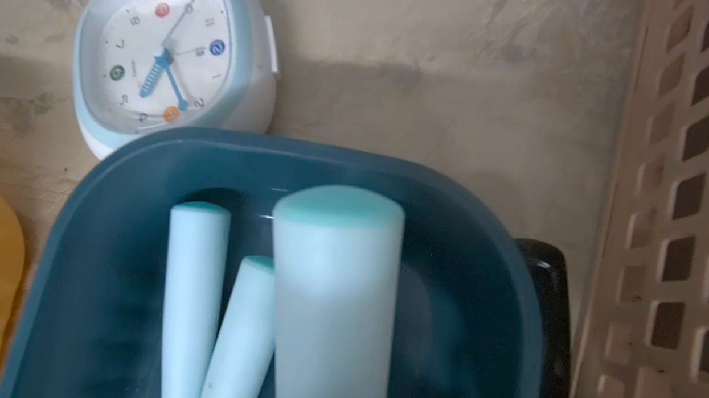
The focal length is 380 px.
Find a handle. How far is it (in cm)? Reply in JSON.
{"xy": [545, 261], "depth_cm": 14.2}
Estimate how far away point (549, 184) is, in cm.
18.4
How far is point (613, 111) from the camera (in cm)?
18.6
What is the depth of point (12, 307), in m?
0.200
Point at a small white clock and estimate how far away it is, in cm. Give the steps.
Position in the image: (173, 43)
Endpoints: (73, 70), (273, 37)
Span in the image = sqrt((273 - 73)^2 + (70 - 37)^2) = 203 px
Actual span ≈ 9.7 cm
Depth = focal length * actual span / span in the image = 380 * 9.7 / 203 = 18.2 cm
